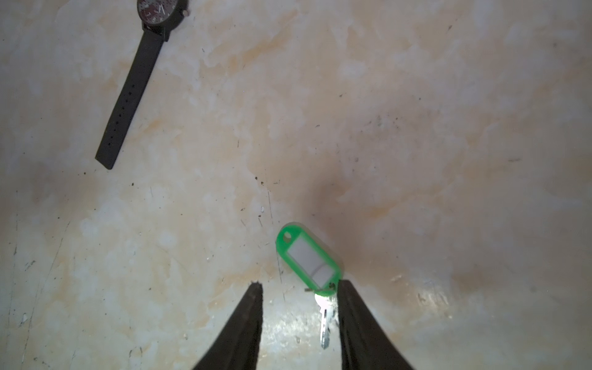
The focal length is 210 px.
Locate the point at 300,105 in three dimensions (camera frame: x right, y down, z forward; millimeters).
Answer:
(0, -47, 139)

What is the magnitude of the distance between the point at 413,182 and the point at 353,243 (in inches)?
1.95

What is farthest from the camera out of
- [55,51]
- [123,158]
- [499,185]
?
[55,51]

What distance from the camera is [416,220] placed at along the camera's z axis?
0.398 feet

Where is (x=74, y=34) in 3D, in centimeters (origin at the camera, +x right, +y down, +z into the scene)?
(-20.5, -12.5, 18.9)

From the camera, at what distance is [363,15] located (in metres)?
0.132

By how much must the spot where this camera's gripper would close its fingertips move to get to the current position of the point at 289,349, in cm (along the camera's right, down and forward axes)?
(-0.6, 5.3, 4.0)

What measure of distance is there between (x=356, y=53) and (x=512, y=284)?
0.494 feet

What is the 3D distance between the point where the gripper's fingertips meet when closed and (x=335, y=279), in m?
0.041

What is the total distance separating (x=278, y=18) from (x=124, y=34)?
137mm

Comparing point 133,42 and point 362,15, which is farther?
point 133,42

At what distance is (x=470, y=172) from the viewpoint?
0.116 metres

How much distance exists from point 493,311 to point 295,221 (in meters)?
0.117

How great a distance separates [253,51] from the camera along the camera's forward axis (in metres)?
0.148

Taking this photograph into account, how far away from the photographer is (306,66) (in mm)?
139

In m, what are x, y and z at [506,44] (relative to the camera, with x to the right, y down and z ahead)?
(0.115, -0.071, 0.115)

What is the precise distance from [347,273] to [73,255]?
231mm

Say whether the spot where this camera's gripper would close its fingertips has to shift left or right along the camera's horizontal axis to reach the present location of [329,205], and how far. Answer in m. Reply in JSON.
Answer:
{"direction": "right", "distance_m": 0.020}

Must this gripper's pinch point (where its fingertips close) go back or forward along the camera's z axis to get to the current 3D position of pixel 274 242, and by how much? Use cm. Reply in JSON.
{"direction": "forward", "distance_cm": 4.5}

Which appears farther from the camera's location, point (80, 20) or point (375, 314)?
point (80, 20)

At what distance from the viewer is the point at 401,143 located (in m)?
0.125

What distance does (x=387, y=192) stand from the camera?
12.5 cm

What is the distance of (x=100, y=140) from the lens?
0.580 feet

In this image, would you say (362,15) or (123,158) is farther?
(123,158)

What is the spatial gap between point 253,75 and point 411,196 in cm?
12.9

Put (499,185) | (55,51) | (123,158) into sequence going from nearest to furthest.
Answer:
(499,185) → (123,158) → (55,51)

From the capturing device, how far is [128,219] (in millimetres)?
167
